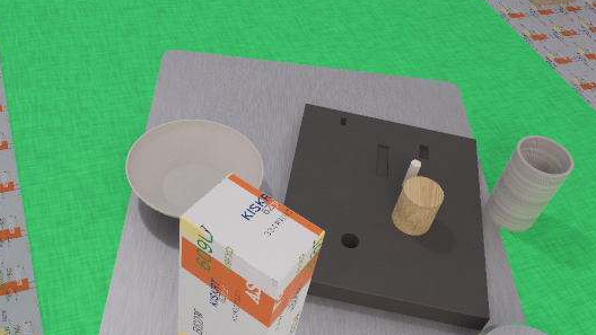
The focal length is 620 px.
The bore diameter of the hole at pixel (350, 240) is 15mm.
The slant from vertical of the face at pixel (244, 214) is 90 deg.
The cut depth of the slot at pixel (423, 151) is 6mm.
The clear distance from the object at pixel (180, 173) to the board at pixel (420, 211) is 24mm.
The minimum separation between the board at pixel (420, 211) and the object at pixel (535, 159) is 11mm.
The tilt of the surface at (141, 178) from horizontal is 42 deg.
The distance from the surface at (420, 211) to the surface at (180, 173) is 207mm.
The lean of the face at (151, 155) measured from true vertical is 48 deg.
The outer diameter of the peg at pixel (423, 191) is 33mm.
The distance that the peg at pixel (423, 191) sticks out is 36mm.
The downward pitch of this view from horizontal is 45 deg.
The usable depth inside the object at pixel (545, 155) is 71mm.
